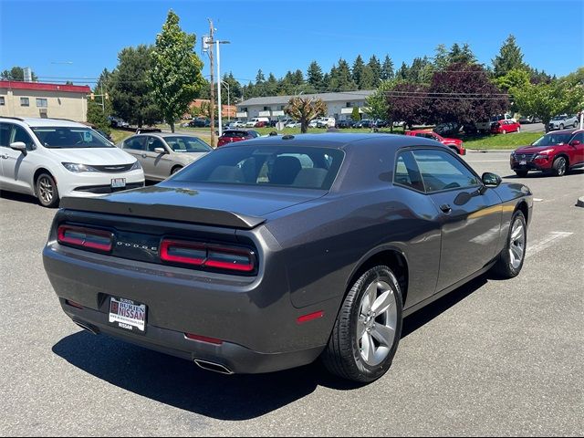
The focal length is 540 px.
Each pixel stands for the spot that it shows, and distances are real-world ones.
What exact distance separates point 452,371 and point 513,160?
55.5ft

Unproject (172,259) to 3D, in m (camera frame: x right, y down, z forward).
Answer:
(-0.67, 0.23, 3.04)

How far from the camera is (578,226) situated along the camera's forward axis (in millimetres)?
9406

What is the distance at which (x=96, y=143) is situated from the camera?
11.7 metres

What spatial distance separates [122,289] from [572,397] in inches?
111

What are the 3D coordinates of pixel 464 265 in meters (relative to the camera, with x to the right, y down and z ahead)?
(1.50, 0.40, 4.73)

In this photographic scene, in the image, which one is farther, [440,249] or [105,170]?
[105,170]

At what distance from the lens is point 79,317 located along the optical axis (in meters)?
3.51

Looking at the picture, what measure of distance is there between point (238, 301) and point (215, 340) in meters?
0.30

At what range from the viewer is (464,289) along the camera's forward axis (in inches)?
224

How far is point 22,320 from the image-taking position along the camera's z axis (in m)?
4.68

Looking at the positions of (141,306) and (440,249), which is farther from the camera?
(440,249)

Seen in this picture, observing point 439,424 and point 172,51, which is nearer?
point 439,424

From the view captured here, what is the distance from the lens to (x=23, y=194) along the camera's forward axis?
482 inches

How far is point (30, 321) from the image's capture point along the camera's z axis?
15.3 ft

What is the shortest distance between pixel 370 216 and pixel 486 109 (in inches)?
2206

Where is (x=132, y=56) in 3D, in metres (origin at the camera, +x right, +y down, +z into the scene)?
(-18.77, -19.21, 64.06)

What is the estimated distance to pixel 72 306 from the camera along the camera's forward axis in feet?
11.7

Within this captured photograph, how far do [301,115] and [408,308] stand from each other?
172 feet

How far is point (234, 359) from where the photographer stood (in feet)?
9.41

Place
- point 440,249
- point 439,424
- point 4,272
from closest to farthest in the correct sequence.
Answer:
point 439,424 → point 440,249 → point 4,272

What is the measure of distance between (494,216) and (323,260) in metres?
2.88

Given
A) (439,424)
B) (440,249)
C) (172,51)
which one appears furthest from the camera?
(172,51)
